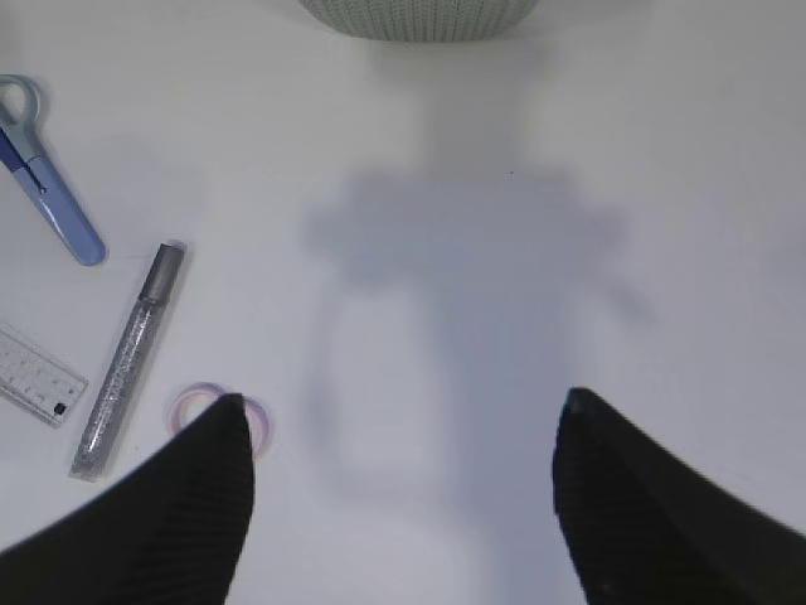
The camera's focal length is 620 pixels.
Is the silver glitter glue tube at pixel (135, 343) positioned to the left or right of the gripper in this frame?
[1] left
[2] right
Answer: 1
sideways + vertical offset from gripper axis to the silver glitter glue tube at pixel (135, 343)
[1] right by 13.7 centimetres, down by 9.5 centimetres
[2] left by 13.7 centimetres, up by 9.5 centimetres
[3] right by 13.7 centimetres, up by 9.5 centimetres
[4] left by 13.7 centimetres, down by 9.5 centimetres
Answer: 4
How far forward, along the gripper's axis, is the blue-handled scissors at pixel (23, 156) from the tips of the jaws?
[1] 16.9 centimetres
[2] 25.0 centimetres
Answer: 2
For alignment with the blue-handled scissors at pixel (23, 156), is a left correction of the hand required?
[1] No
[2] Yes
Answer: 2
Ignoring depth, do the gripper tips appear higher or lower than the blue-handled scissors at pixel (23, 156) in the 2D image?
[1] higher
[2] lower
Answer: 2
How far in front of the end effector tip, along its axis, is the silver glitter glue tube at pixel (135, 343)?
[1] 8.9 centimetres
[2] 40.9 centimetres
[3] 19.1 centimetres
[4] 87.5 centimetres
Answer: 3
